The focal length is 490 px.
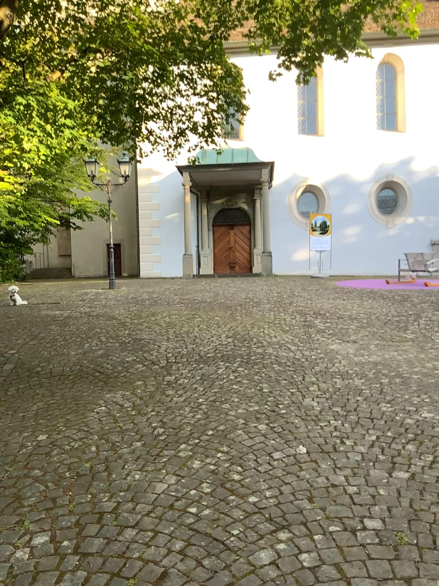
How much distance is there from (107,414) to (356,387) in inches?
78.5

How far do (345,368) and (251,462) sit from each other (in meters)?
2.03

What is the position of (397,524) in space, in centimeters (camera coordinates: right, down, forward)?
(77, 102, 208)

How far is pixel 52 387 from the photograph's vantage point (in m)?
4.78

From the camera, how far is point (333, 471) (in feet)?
8.44

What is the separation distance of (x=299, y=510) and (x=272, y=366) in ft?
8.48

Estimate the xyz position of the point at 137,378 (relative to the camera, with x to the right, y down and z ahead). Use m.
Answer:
(-0.81, 0.90, 4.81)

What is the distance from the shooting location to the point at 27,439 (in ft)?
11.0

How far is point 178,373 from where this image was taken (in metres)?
4.85

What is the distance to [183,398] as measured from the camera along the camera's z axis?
400cm

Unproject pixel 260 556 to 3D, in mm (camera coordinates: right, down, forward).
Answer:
(166, 1064, 1916)

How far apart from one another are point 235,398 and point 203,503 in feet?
5.22

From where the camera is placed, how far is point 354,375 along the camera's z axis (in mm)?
4250

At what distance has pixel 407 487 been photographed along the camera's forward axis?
7.79ft

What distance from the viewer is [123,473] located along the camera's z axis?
8.83 ft

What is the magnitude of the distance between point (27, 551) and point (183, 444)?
3.75 ft

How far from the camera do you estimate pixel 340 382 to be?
4090mm
